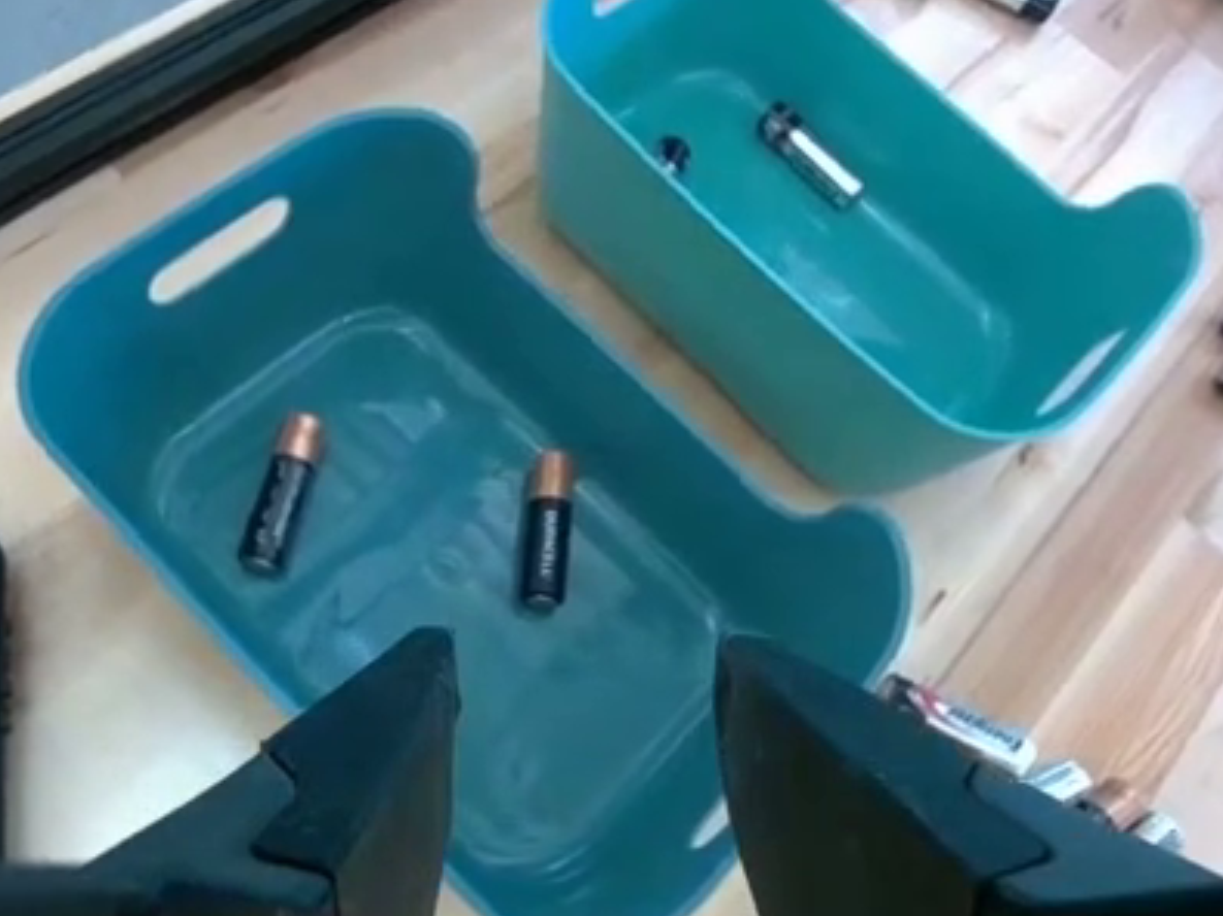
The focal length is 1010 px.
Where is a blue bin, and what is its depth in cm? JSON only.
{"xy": [379, 326], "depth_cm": 33.4}
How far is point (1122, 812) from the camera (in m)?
0.32
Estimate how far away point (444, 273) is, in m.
0.32
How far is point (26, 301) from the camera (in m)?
0.32
